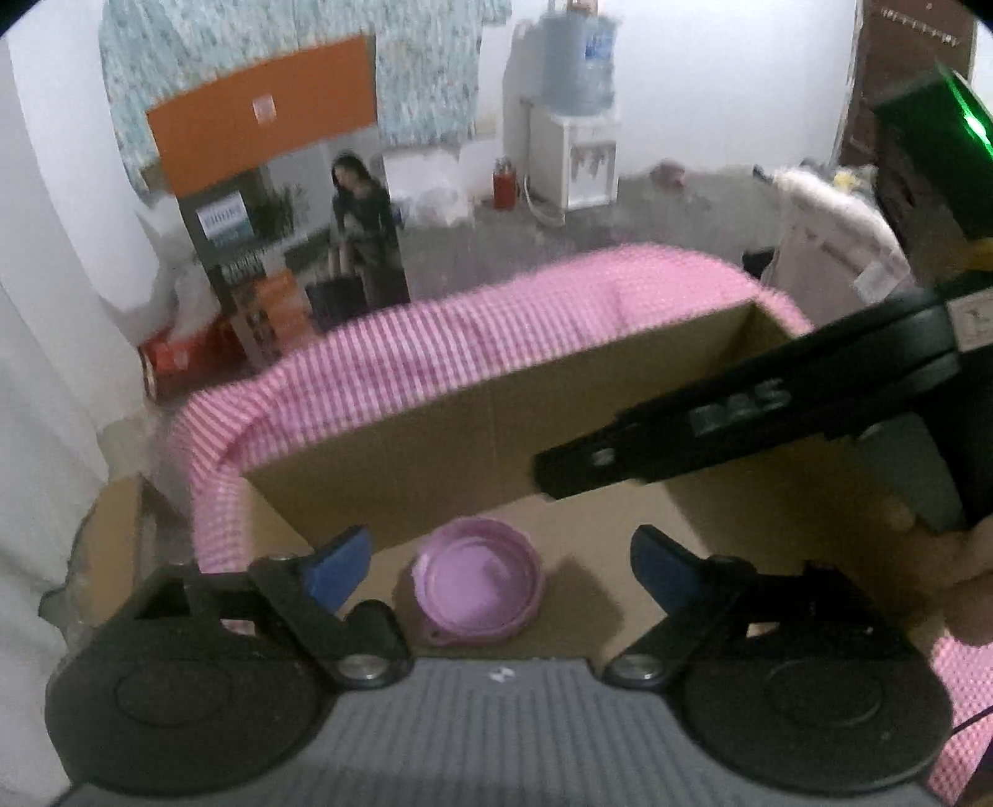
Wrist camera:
Input: Keeping the poster stand near x=280, y=218 where it is, which way must the open cardboard box near x=497, y=435 be moved to reach it, right or left?
Output: left
Input: To bring the pink checked cloth near x=466, y=336 to the poster stand near x=280, y=218, should the robot move it toward the left or the right side of the image?
Output: left
Input: left or right: which way does the poster stand near x=280, y=218 go to reach the pink bowl near x=478, y=578?
Output: right
Input: Is the 10 cm opening of the gripper wide enough for the pink bowl near x=478, y=578? Write 1 for yes and 0 for no.
Output: 1
Input: The poster stand near x=280, y=218 is fixed in place. Closer to the camera or farther from it: which way does the open cardboard box near x=497, y=435 have to go to reach it?
Output: farther
Input: Is the pink checked cloth near x=466, y=336 supposed to come closer to the camera or go farther from the camera to get to the poster stand near x=280, y=218?
Output: farther
